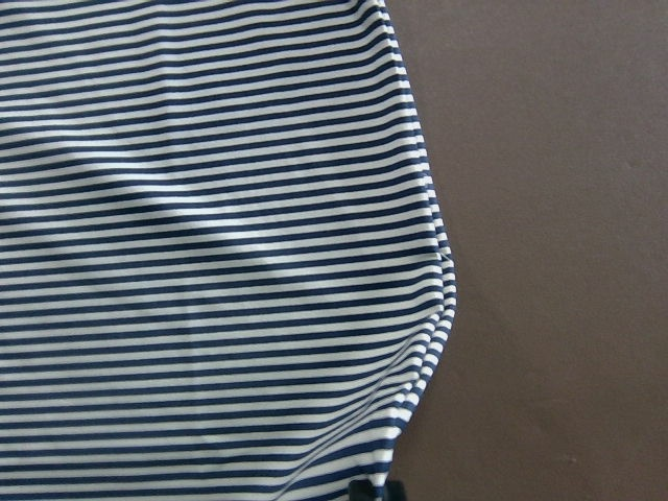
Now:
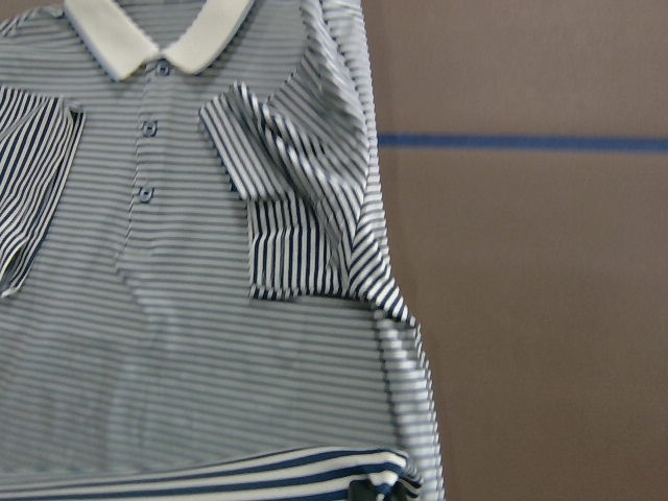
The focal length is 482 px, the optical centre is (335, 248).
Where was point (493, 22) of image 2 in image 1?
out of view
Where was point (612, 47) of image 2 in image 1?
out of view
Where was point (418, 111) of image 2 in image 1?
out of view
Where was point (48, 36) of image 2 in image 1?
out of view
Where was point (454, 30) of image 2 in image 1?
out of view
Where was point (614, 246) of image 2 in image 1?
out of view
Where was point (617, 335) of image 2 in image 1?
out of view
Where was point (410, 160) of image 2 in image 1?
out of view
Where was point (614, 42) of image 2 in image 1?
out of view
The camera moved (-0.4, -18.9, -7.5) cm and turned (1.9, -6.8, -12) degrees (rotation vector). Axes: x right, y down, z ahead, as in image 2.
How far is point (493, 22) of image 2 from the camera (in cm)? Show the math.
Same point in image 1: out of view, so can't triangulate
Estimated depth ≈ 34.4 cm
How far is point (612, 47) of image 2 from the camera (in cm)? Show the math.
Same point in image 1: out of view, so can't triangulate
Estimated depth ≈ 32.5 cm
